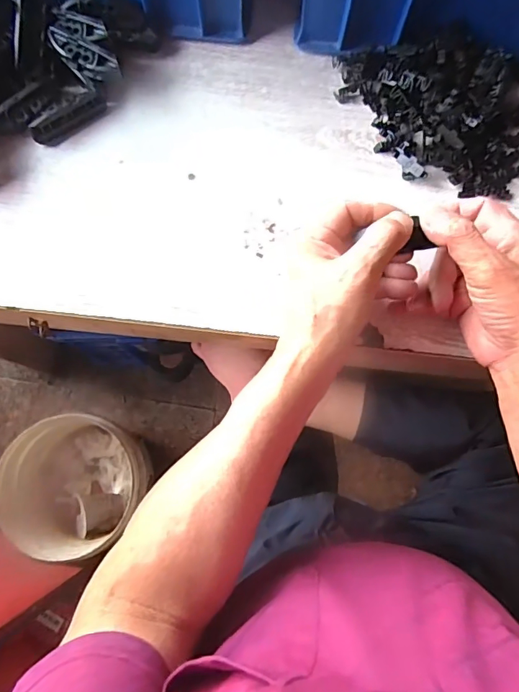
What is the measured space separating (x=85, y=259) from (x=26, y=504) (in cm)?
71.9

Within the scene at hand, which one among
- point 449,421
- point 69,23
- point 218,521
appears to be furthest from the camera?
point 449,421

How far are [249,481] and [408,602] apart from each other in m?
0.134

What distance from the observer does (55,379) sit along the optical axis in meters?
1.121

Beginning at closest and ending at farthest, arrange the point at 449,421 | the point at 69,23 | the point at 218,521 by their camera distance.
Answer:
the point at 218,521 < the point at 69,23 < the point at 449,421

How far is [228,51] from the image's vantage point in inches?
16.90

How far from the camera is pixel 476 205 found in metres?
0.333

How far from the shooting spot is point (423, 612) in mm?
292

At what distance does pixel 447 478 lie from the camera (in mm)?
518

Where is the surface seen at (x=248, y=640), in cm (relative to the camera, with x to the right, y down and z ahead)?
(-0.7, 20.2, 30.6)

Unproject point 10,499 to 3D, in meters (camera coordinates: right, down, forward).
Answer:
(-0.490, 0.302, 0.878)

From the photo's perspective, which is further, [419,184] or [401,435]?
[401,435]

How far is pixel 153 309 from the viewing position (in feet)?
1.236

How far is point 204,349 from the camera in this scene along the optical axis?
619 millimetres

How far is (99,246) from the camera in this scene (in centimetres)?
39.1

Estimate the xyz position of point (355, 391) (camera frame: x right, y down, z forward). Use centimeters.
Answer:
(11.9, 5.6, 55.4)

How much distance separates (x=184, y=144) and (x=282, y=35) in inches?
5.91

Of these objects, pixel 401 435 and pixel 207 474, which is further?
pixel 401 435

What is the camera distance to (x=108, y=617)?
0.954 feet

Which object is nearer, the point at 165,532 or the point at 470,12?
the point at 165,532

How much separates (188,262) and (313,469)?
32.4cm

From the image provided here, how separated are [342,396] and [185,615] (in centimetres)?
31.1

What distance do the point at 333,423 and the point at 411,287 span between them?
249 mm
